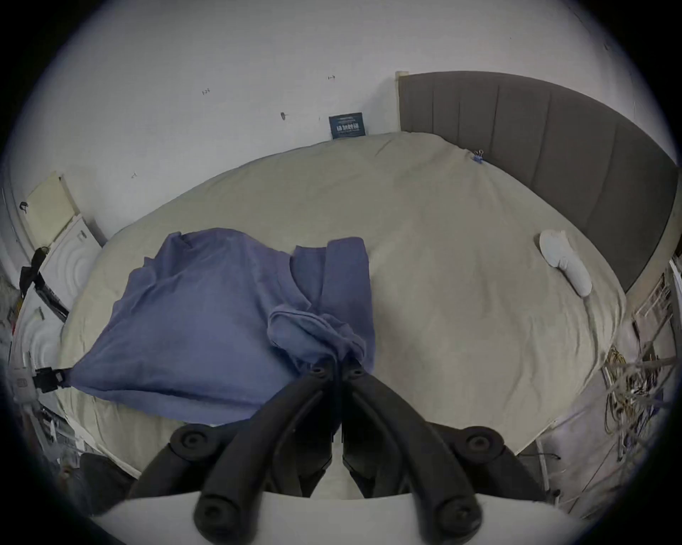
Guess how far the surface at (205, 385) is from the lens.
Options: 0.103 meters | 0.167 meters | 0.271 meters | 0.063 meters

0.167 meters

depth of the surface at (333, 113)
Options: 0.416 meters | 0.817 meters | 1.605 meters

0.817 meters

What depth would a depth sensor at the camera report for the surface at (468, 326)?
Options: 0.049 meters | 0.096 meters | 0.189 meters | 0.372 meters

0.189 meters

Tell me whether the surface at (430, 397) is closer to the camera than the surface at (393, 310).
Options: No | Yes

Yes

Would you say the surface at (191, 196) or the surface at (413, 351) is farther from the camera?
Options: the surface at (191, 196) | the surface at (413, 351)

the surface at (191, 196)

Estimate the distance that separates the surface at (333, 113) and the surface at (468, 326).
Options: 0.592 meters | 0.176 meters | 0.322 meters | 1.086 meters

1.086 meters

